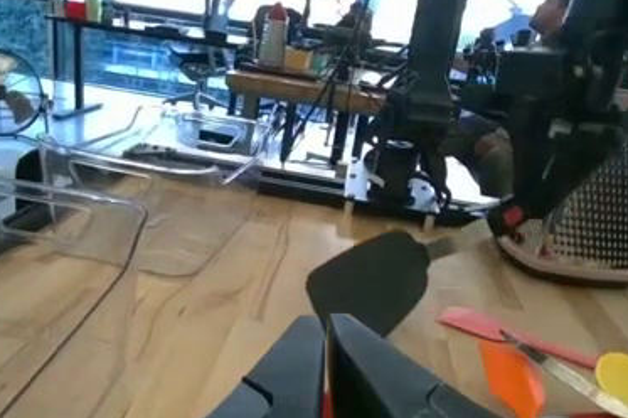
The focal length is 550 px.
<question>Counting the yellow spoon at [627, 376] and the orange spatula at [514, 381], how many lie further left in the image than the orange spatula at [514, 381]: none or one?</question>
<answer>None</answer>
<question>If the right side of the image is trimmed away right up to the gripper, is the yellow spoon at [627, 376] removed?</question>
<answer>Yes</answer>
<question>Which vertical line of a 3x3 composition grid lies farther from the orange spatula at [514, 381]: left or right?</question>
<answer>Left</answer>
